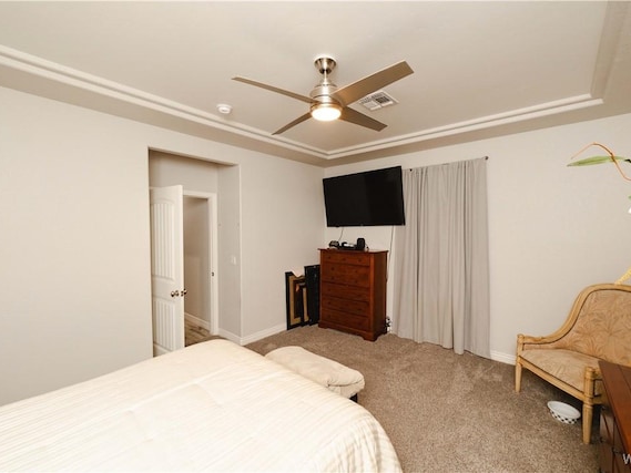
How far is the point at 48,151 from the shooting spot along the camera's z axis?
2.34 metres

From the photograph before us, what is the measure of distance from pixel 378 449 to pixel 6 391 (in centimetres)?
280

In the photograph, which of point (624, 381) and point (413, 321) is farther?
point (413, 321)

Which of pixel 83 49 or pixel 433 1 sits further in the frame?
pixel 83 49

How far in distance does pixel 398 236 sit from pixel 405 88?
2098 mm

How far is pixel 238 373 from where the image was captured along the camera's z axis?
1.58 metres

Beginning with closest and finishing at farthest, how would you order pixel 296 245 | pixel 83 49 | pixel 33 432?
1. pixel 33 432
2. pixel 83 49
3. pixel 296 245

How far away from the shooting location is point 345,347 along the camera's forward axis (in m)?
3.46

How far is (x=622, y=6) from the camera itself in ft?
4.15

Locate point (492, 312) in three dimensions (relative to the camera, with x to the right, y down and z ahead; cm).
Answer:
(210, 90, 311)

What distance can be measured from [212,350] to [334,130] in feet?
8.36

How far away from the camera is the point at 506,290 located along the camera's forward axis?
119 inches

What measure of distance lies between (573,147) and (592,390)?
2214mm

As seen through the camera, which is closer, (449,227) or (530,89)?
(530,89)

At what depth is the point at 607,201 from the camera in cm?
244

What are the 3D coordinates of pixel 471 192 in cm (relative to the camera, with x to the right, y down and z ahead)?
(187, -53, 316)

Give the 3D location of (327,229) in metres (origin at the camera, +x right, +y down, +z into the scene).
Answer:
(0.23, -0.12, 4.76)

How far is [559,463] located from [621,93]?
2.72 metres

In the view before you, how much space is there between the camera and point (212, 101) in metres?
2.51

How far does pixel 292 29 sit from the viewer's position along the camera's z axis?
63.1 inches

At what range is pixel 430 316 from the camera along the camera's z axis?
3.51 meters

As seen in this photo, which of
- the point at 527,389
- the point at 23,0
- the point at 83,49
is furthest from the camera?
the point at 527,389

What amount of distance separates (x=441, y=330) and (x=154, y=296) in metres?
3.43
